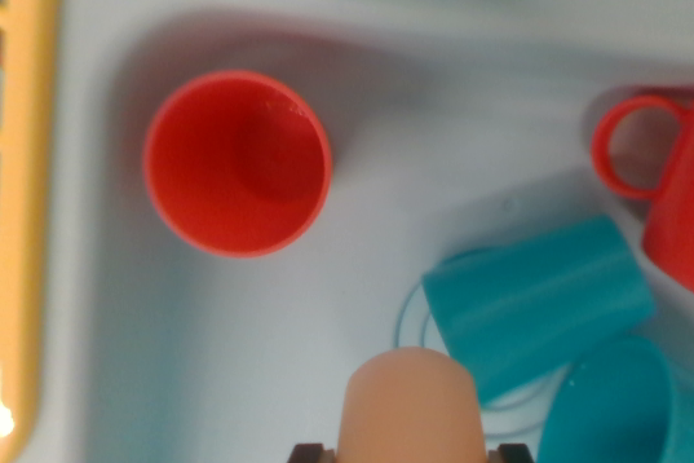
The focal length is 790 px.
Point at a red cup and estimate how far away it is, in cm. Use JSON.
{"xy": [237, 153], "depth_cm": 22.3}
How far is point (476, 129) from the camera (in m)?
0.23
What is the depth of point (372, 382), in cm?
17.1
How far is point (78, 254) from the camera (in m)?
0.17
